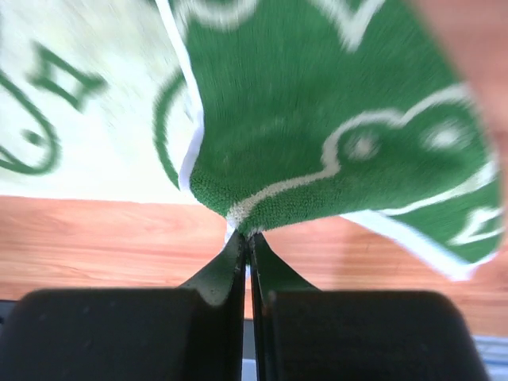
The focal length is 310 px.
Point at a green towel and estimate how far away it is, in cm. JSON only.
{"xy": [329, 109], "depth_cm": 16.8}
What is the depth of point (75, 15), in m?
0.153
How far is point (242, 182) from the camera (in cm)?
16.4
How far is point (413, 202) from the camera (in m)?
0.199
